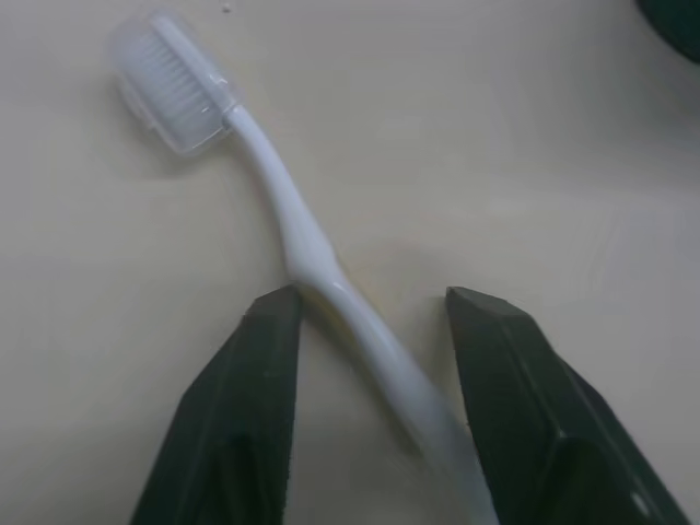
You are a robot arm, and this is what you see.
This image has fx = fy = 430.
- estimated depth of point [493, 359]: 75mm
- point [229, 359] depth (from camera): 71mm
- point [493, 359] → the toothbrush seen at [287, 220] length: 52mm
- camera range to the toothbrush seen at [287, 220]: 97mm
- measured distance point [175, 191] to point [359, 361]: 60mm
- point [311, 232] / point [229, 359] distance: 37mm
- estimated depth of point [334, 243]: 97mm
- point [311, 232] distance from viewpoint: 97mm
